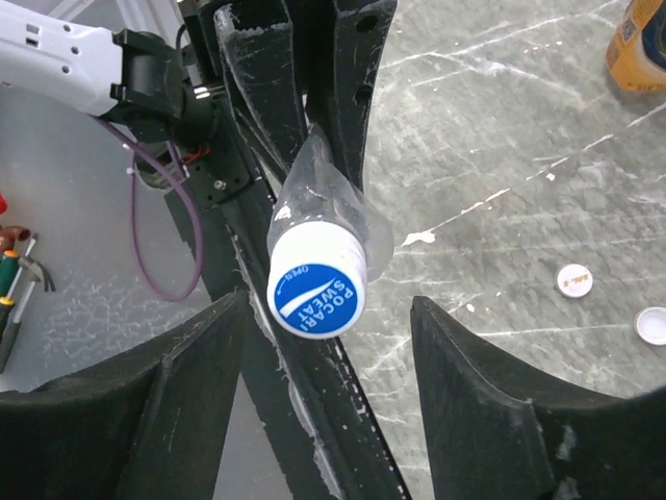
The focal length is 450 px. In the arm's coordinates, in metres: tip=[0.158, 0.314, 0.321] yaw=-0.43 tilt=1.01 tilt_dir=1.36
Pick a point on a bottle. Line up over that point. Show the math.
Bottle: pixel (331, 236)
Going straight down, the gripper lands at: (326, 304)
Offset right in the picture ≈ 0.006 m
Offset up in the picture ≈ 0.020 m
Picture right, in the arm's axes = (cos(yaw), sin(yaw)) = (cos(-0.43), sin(-0.43)) = (0.909, -0.417)
Picture up, in the arm's axes = (-sin(yaw), cos(yaw)) = (0.417, 0.909)
Move = offset right × picture right + offset up × picture up = 0.006 × (0.909, -0.417) + 0.020 × (0.417, 0.909) = (0.014, 0.016) m
Target = tip + move = (0.158, 0.314) + (0.014, 0.016) = (0.172, 0.330) m
Distance to move = √(0.014² + 0.016²) = 0.021 m
Lined up to begin with (within 0.02 m)? 0.021 ≥ 0.02, so no
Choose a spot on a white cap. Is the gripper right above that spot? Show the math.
White cap: pixel (315, 296)
Going straight down, the gripper lands at: (326, 304)
Offset right in the picture ≈ 0.005 m, ignoring height (the point only appears left of the landing spot because of the viewpoint)
Offset up in the picture ≈ 0.002 m
Picture right, in the arm's axes = (cos(yaw), sin(yaw)) = (cos(-0.43), sin(-0.43)) = (0.909, -0.417)
Picture up, in the arm's axes = (-sin(yaw), cos(yaw)) = (0.417, 0.909)
Move = offset right × picture right + offset up × picture up = 0.005 × (0.909, -0.417) + 0.002 × (0.417, 0.909) = (0.005, 0.000) m
Target = tip + move = (0.158, 0.314) + (0.005, 0.000) = (0.163, 0.314) m
Distance to move = √(0.005² + 0.000²) = 0.005 m
Lined up (within 0.02 m)? 0.005 < 0.02, so yes
